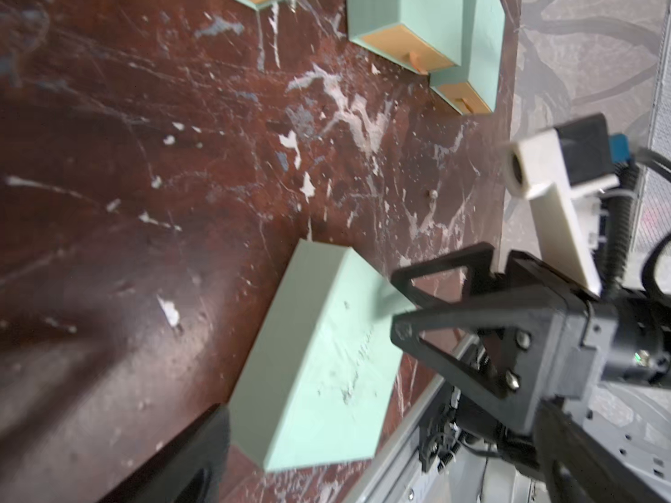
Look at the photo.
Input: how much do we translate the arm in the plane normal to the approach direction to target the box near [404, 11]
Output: right: 1.3 centimetres and up: 11.8 centimetres
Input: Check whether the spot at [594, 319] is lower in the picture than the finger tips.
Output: no
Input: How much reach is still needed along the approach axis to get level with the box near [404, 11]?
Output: roughly 13.0 centimetres
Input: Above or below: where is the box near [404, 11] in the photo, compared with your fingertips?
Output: above
